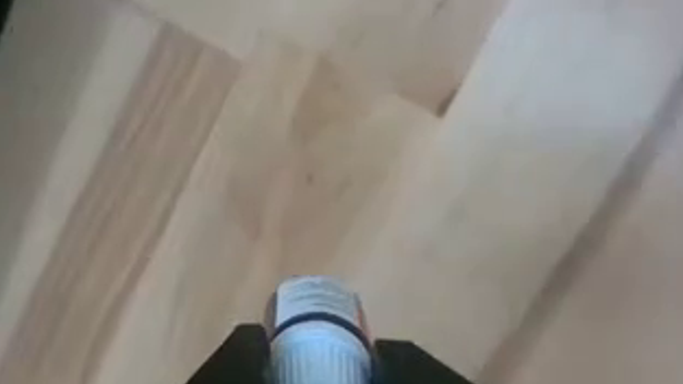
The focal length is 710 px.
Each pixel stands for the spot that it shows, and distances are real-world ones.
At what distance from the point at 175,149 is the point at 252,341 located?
69mm

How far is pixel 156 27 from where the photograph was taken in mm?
150

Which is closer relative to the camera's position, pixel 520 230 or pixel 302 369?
pixel 302 369

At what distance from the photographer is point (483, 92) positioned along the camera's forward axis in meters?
0.150

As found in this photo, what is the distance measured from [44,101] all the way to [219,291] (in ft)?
0.190

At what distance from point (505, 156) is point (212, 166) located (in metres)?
0.062

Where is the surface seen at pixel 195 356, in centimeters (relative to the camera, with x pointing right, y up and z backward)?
(-3.5, -3.9, -16.2)

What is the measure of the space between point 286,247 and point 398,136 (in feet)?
0.112

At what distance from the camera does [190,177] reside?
155 millimetres

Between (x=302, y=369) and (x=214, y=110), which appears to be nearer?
(x=302, y=369)

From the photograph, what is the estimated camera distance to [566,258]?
15.6cm

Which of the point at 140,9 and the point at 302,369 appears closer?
the point at 302,369

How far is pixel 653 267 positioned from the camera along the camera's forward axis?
0.156 meters

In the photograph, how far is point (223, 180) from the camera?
15.5cm

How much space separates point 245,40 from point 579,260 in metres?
0.085

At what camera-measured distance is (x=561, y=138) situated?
15.1 centimetres

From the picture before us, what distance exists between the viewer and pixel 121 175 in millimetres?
156

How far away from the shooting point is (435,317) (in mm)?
159

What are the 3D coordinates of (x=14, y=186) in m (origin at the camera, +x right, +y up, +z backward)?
(-0.076, 0.001, -0.157)

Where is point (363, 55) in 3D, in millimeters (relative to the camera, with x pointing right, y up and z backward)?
(4, 28, -150)
